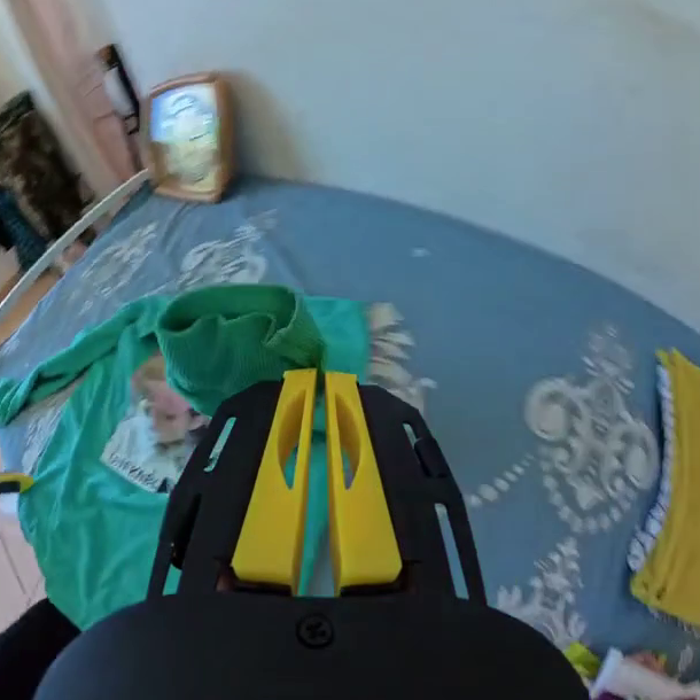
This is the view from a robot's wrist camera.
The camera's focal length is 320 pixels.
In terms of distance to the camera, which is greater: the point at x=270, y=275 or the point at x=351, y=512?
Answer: point at x=270, y=275
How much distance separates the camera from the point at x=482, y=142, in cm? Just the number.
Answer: 47.6
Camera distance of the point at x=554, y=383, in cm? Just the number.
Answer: 40.7
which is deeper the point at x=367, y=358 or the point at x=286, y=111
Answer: point at x=286, y=111
